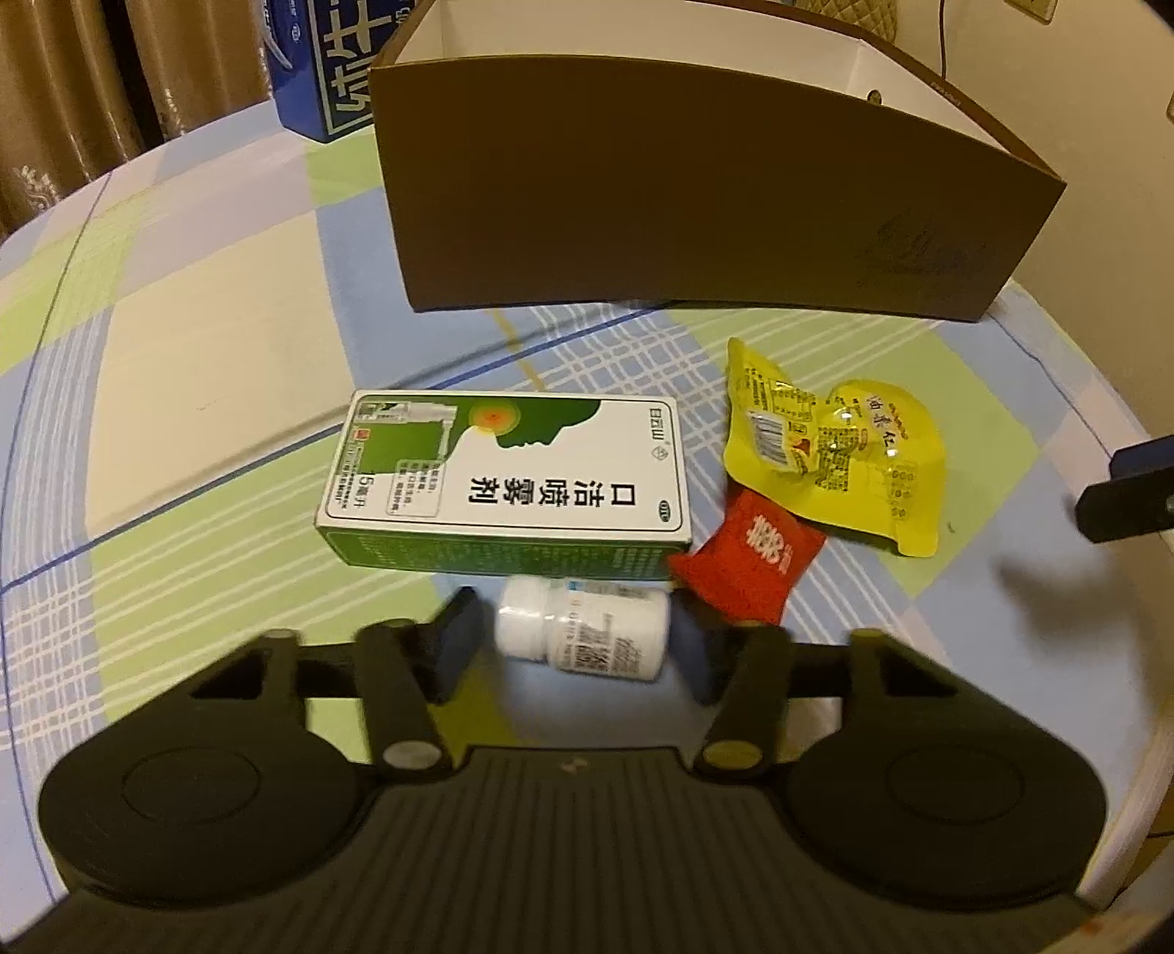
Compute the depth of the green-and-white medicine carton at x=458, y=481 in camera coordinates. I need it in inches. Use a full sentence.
Measured from the camera, the green-and-white medicine carton at x=458, y=481 is 6.4 in away.
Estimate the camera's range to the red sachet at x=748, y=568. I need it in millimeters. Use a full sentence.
Looking through the camera, the red sachet at x=748, y=568 is about 156 mm away.
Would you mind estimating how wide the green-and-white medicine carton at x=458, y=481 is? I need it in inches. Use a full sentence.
For the green-and-white medicine carton at x=458, y=481, the width is 2.3 in.
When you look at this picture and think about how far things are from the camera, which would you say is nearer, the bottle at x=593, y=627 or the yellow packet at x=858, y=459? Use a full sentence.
Of the bottle at x=593, y=627 and the yellow packet at x=858, y=459, the lower depth value goes to the bottle.
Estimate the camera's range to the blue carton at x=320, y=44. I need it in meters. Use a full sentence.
Measured from the camera, the blue carton at x=320, y=44 is 0.268 m away.
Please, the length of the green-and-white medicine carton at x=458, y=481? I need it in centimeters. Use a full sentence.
The estimate for the length of the green-and-white medicine carton at x=458, y=481 is 11.3 cm.
